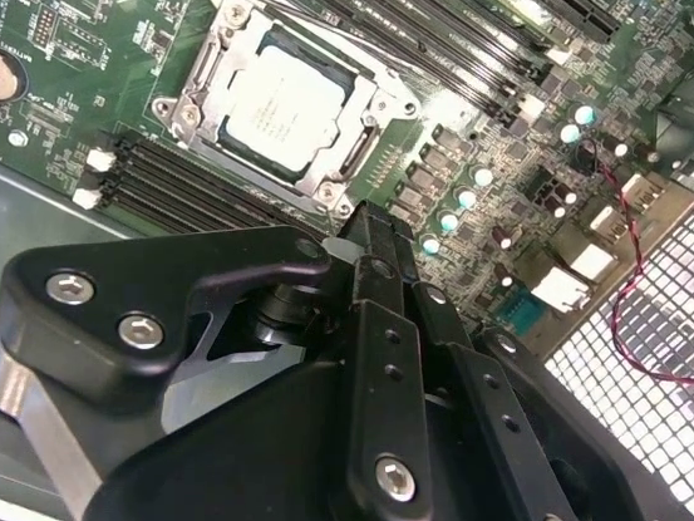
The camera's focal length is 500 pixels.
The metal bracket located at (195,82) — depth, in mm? 211mm
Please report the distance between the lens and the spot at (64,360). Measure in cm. 6.7cm
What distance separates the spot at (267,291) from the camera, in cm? 10.8cm
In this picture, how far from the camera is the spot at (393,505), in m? 0.061m
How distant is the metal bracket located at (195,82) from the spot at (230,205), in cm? 5.9cm
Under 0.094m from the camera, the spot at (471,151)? no
